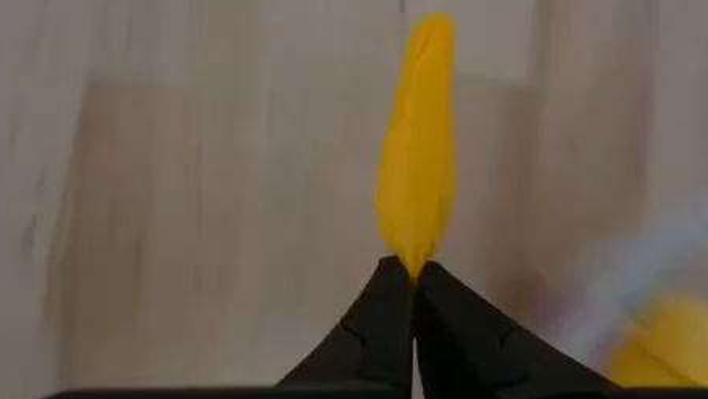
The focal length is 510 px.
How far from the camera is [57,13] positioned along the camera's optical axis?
0.454ft

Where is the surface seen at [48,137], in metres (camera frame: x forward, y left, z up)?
(0.138, 0.082, 0.017)

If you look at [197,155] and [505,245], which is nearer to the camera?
[197,155]

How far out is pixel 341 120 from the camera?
0.508 feet

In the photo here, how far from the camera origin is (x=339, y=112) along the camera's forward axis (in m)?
0.155

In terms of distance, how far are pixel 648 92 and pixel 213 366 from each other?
17.2cm

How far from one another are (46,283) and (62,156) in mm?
34

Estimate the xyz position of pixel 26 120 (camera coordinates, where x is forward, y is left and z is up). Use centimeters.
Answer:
(13.7, 8.8, 2.1)

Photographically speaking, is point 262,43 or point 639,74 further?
point 639,74

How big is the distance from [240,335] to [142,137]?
6.3cm

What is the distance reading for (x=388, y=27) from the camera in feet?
0.516

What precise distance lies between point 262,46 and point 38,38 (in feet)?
0.195

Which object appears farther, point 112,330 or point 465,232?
point 465,232

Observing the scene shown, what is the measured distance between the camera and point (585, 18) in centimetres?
17.2

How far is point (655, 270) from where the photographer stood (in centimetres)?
17.9

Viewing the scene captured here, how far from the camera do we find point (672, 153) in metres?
0.180

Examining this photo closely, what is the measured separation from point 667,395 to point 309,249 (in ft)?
0.403

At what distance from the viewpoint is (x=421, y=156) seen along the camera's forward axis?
108 mm

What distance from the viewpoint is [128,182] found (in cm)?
14.2

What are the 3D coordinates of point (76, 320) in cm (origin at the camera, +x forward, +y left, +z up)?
(14.0, 7.6, -3.3)

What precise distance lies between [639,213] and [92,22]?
184 millimetres
